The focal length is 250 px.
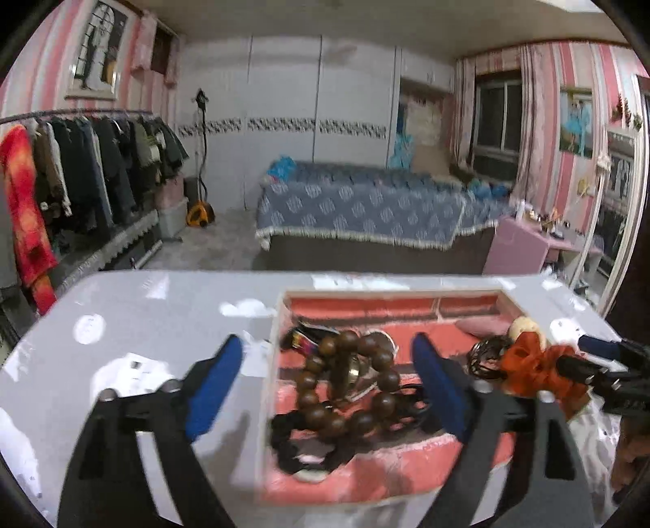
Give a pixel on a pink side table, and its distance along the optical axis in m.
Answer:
(524,244), 1.298 m

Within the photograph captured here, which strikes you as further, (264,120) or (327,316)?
(264,120)

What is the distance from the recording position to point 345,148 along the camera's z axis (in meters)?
3.052

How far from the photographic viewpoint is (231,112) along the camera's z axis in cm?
262.4

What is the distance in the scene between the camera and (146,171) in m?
1.493

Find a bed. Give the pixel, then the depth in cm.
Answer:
[366,211], 139.5 cm

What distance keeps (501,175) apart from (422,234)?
1940mm

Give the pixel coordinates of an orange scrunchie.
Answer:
(536, 366)

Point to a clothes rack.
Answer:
(81, 171)

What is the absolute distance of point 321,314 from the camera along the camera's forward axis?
0.998ft

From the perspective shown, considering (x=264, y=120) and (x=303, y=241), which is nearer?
(x=303, y=241)

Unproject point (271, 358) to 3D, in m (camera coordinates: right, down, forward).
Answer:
(-0.046, 0.080, 0.203)

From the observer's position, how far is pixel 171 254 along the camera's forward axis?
2.017 m

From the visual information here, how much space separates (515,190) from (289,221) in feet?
7.112

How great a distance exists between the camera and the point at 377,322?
299 millimetres

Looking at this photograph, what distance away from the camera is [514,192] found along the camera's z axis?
185.3cm

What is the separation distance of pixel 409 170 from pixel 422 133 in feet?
2.115

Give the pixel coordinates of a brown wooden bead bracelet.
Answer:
[349, 386]

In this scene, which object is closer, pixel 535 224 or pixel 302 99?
pixel 535 224

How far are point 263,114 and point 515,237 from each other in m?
3.053

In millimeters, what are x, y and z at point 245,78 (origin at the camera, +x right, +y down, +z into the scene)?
(-1024, -2408, 2424)

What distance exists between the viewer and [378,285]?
37.6 centimetres
